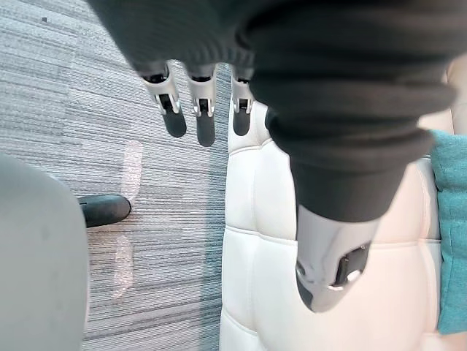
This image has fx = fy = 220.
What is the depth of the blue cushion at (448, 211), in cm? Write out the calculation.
Real size ≈ 37.0 cm
Edge pixels: (448, 134), (448, 333)
Apparent size = 333 - 134 = 199 px
Depth = focal length * real size / apparent size = 220 * 37.0 / 199 = 40.9 cm
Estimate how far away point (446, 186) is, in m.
0.42
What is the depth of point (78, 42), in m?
0.51
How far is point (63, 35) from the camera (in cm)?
50.2
